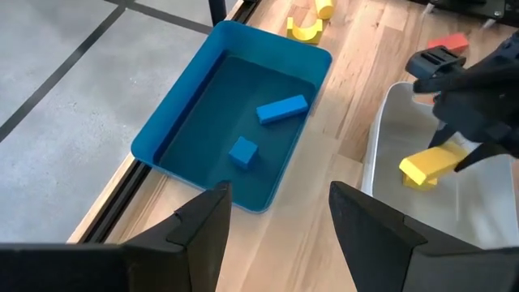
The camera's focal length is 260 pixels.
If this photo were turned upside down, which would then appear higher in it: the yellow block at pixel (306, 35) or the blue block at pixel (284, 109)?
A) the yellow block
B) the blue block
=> B)
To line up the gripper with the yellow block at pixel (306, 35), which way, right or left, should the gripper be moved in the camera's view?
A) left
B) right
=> B)
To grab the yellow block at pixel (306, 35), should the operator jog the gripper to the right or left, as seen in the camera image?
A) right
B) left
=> A)
